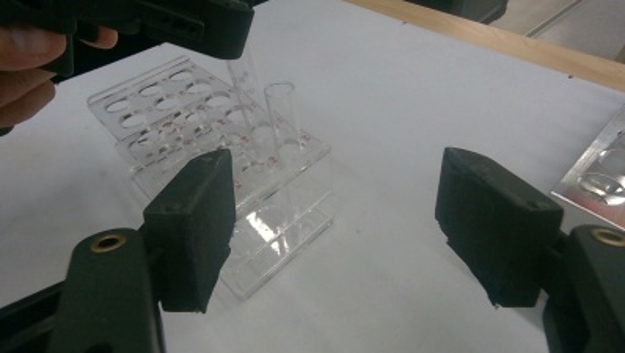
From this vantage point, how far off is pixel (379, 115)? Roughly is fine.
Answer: 12 in.
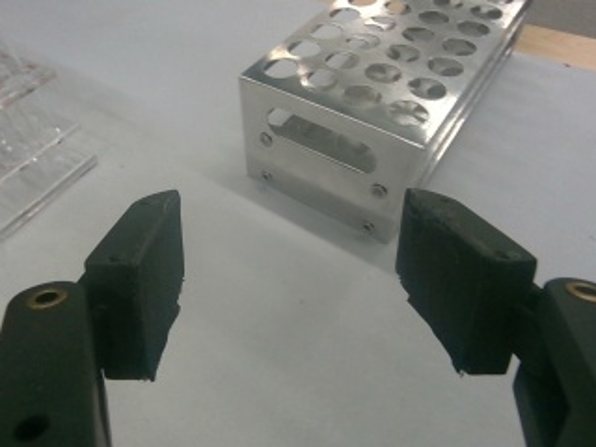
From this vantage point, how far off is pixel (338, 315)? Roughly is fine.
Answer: 8 in.
